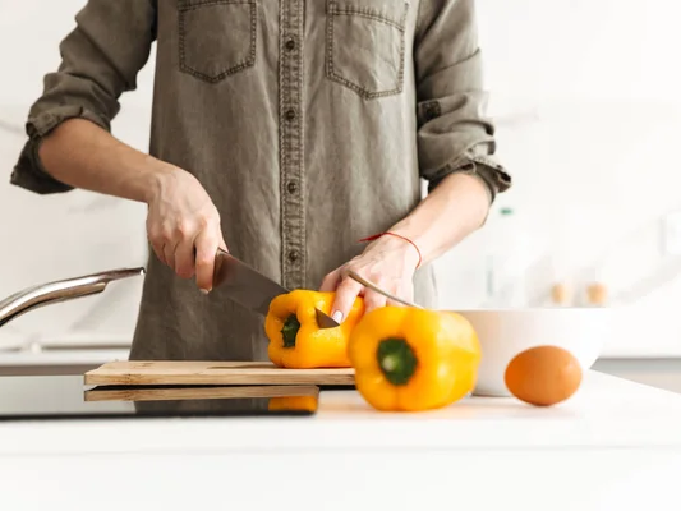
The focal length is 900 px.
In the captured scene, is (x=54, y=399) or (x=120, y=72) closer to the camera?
(x=54, y=399)

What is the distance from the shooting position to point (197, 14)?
51.6 inches

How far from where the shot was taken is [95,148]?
3.92ft

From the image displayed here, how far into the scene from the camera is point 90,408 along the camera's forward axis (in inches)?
25.9

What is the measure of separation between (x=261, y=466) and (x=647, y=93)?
8.04 feet

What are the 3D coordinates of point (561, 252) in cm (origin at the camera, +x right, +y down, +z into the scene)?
(66, -1, 267)

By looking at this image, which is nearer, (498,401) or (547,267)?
(498,401)

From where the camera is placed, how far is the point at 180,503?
0.57 m

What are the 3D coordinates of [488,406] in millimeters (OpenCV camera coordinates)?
(116, 118, 699)

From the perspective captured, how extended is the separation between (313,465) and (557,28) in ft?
7.87

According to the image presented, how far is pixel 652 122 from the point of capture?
271 centimetres

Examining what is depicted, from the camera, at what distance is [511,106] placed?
106 inches

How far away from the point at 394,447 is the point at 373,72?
0.84 metres

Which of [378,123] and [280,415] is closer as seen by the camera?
[280,415]

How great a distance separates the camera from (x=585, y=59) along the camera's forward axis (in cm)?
273

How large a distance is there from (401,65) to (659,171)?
160 centimetres

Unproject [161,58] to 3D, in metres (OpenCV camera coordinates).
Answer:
(-0.27, -0.30, 1.35)

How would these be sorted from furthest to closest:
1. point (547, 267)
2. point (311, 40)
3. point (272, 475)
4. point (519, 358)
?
point (547, 267) → point (311, 40) → point (519, 358) → point (272, 475)

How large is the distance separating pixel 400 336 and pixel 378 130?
0.69m

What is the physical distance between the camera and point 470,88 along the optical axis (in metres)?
1.35

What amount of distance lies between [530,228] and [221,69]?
5.17ft

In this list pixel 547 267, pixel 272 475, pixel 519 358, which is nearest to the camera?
pixel 272 475

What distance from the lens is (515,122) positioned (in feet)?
8.86
